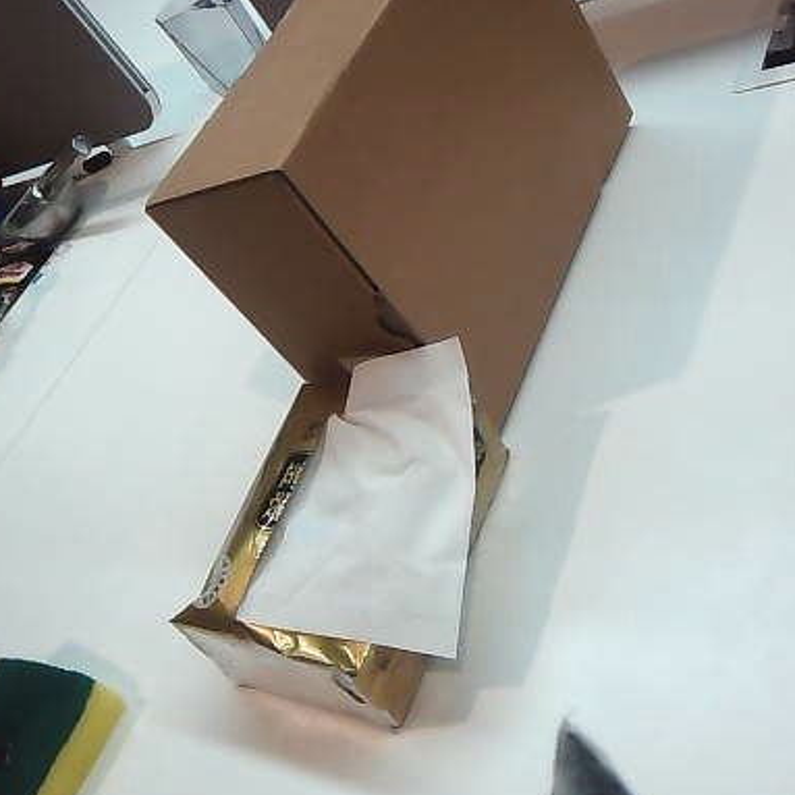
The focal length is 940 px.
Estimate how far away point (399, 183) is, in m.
0.393
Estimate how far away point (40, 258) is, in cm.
96.9
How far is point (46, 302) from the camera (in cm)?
89.2
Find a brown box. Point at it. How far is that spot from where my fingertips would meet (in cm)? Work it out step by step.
Where the fingertips would meet: at (261, 742), depth ≈ 9.6 cm
Brown box: at (387, 192), depth ≈ 38.7 cm
Ahead = object depth - fingertip depth = 38.7 - 9.6 = 29.1 cm
Right of the fingertips ≈ 2.4 cm
Down from the fingertips ≈ -11.2 cm
Straight-line distance = sqrt(ahead^2 + right^2 + down^2) = sqrt(29.1^2 + 2.4^2 + (-11.2)^2) = 31.3 cm
